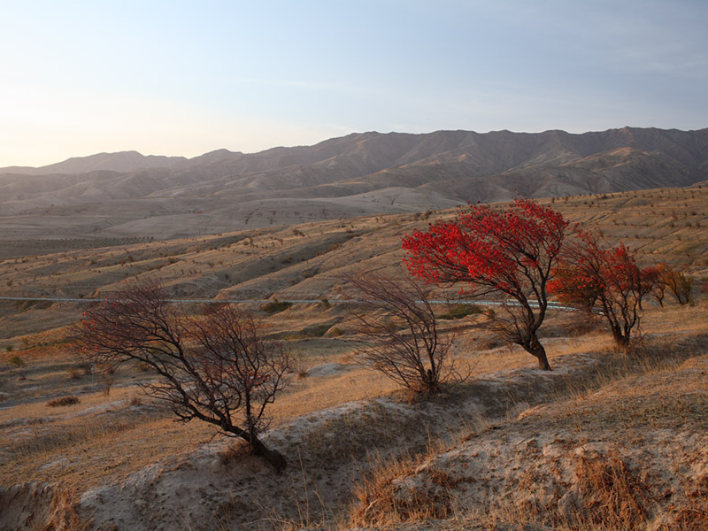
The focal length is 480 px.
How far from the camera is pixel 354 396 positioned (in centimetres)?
1410

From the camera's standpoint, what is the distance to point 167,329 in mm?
9278

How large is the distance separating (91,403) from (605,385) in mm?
20022

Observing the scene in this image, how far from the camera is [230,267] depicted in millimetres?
55835

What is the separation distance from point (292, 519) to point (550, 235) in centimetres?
1101

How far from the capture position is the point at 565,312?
103 ft

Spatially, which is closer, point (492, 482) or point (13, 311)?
point (492, 482)

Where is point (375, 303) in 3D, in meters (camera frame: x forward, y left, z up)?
(12.28, -0.56, -0.98)

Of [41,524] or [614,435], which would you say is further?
[41,524]

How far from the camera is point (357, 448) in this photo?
34.3 ft

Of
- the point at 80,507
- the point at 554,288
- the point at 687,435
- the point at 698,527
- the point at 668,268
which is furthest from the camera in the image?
the point at 668,268

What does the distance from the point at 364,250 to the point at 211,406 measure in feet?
153

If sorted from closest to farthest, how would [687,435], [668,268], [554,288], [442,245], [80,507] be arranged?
1. [687,435]
2. [80,507]
3. [442,245]
4. [554,288]
5. [668,268]

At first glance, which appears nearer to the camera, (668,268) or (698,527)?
(698,527)

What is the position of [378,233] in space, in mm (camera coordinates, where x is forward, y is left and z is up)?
(63006, -3222, 4235)

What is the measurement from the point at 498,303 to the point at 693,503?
32.2 m

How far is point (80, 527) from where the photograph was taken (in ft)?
27.5

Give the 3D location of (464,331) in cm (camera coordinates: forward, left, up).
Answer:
(2982, -688, -411)

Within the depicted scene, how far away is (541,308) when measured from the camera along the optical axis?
1448 centimetres

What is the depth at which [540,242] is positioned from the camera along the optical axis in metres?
14.9

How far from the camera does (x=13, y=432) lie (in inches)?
589

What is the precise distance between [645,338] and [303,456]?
44.9 ft

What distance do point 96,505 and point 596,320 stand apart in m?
18.7
